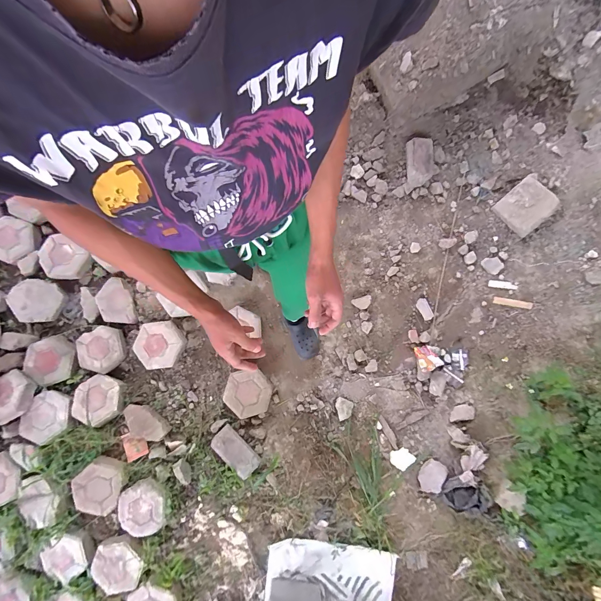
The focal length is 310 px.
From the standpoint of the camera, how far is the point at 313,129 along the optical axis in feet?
0.984

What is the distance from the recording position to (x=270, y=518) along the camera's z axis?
1.275 meters

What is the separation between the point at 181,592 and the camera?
4.025ft

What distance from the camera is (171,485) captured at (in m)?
1.246

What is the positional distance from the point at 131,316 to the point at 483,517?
5.538ft

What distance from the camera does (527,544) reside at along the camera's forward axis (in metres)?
1.214

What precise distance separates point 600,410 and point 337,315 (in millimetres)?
1312

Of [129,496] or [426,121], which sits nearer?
[129,496]

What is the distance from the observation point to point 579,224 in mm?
1331

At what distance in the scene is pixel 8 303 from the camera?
136.0cm

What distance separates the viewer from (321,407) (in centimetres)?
140.0

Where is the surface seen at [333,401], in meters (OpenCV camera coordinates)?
(0.149, 0.458, 1.408)

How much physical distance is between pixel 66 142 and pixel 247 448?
1287mm

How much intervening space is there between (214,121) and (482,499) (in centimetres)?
159.3

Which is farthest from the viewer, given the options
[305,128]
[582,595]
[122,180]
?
[582,595]

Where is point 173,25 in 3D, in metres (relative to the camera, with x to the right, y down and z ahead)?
(-0.071, -0.152, 0.171)

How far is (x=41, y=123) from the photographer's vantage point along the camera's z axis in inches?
7.65

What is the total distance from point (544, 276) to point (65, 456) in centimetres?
218.3

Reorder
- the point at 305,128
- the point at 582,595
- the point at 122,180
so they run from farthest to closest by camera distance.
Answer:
1. the point at 582,595
2. the point at 305,128
3. the point at 122,180

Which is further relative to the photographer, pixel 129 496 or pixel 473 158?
pixel 473 158

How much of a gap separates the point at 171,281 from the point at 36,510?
4.643 feet

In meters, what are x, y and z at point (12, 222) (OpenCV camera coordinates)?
(-1.276, -0.344, 1.371)

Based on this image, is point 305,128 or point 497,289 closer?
point 305,128
